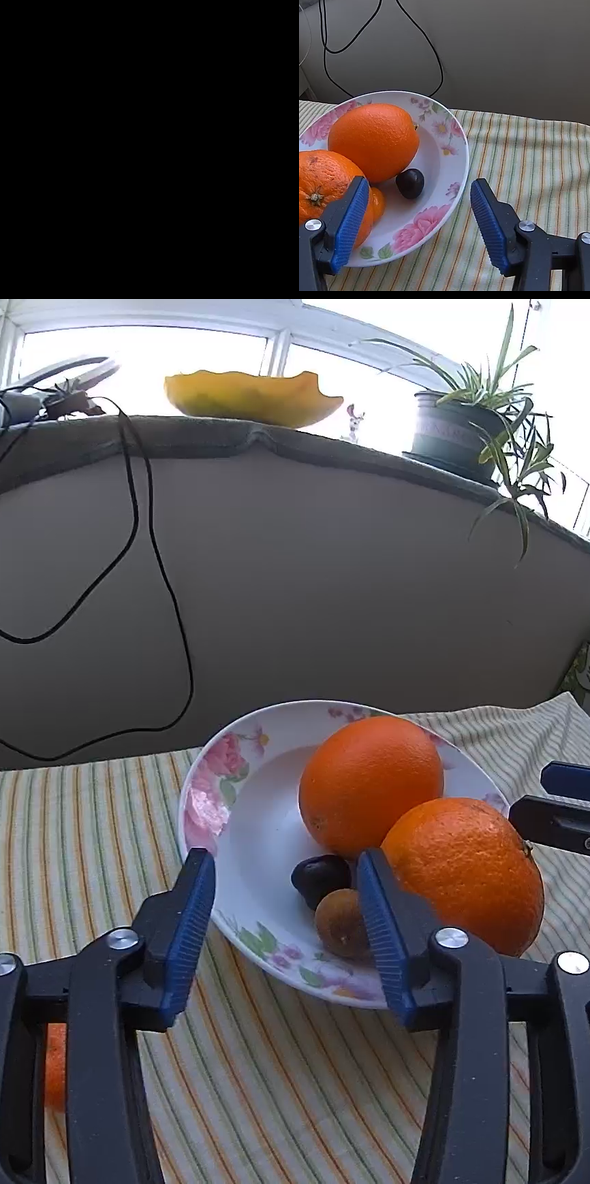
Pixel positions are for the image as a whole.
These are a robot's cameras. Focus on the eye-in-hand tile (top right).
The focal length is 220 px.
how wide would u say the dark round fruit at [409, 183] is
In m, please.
0.023 meters.
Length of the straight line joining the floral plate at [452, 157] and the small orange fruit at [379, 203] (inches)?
2.6 inches.
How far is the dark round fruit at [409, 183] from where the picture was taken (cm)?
16.8 centimeters.
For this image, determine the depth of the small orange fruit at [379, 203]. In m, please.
0.150 meters.
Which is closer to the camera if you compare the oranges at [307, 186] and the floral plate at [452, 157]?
The oranges.
